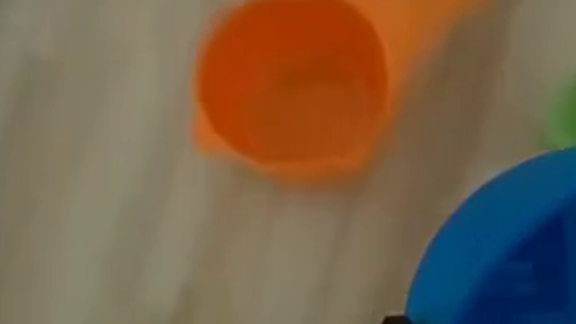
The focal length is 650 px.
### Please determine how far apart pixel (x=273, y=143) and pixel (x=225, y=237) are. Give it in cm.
5.2 centimetres

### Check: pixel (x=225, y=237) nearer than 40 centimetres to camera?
yes

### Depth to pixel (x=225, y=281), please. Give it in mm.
320 millimetres

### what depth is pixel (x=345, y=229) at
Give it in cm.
31.6 centimetres

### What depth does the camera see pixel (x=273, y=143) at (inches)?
12.9 inches

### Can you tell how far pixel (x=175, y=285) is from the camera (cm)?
32.3 centimetres

